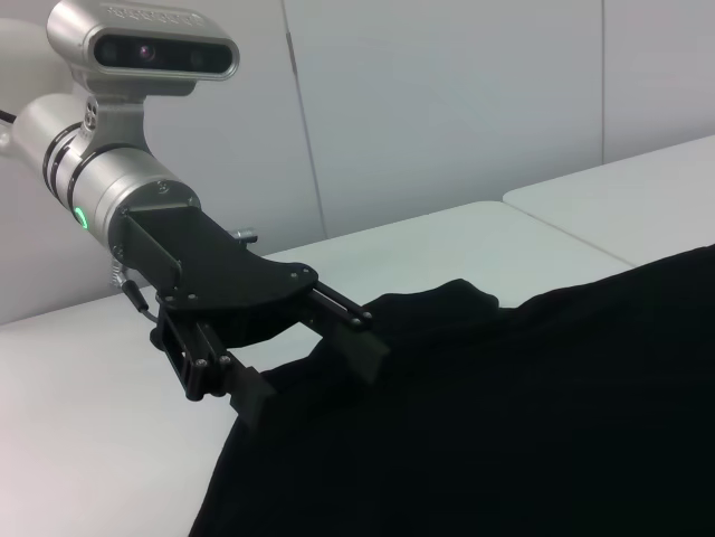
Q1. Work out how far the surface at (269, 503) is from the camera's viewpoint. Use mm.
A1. around 396 millimeters

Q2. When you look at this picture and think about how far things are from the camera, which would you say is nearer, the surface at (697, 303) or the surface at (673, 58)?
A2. the surface at (697, 303)

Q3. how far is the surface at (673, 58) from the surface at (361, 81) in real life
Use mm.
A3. around 409 millimeters

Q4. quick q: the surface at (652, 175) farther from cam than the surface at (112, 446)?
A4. yes

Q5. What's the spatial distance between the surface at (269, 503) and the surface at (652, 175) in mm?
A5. around 627 millimeters

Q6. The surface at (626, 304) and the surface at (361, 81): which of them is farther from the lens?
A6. the surface at (361, 81)

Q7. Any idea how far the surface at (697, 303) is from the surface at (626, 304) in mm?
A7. around 51 millimeters

